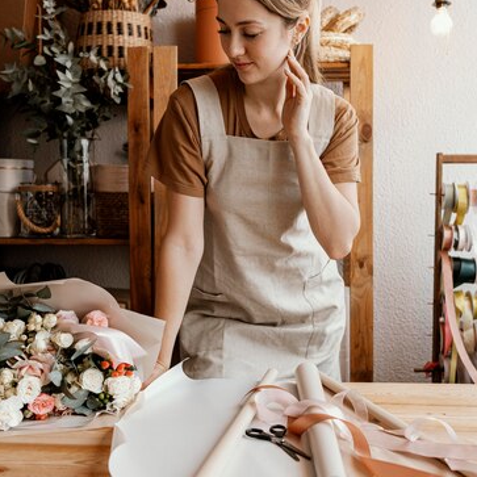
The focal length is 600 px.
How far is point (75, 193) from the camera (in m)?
2.078
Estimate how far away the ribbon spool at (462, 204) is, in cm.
179.2
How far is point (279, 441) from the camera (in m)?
0.722
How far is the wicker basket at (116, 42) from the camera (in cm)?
203.7
